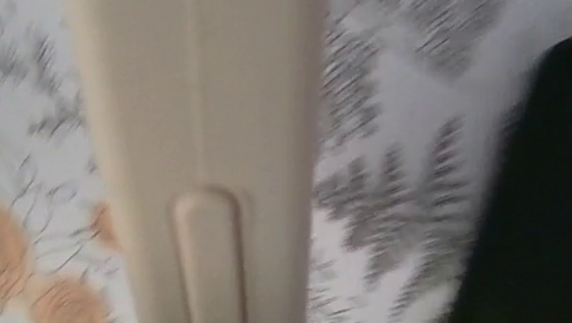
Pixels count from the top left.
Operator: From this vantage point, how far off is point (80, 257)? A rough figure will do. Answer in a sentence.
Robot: Its depth is about 205 mm.
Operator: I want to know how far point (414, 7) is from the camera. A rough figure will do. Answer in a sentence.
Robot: The depth is 192 mm.
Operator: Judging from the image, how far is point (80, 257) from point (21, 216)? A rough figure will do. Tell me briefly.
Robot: Estimated: 27 mm.
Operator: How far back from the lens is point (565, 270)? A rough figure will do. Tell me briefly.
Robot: Estimated at 182 mm.
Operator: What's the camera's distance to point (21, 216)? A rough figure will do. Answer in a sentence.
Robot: I'd say 208 mm.
